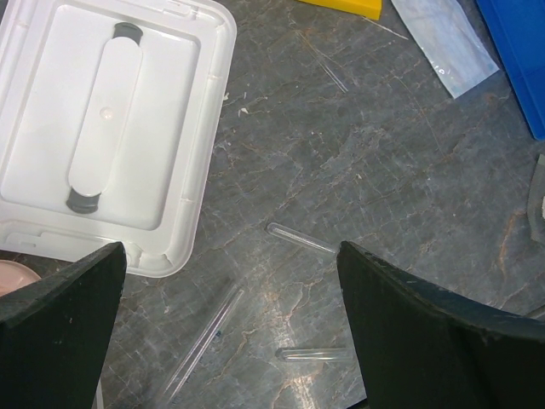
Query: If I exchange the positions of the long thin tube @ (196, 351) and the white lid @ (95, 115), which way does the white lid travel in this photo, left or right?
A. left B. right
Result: B.
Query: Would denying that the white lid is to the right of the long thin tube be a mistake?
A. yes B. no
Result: B.
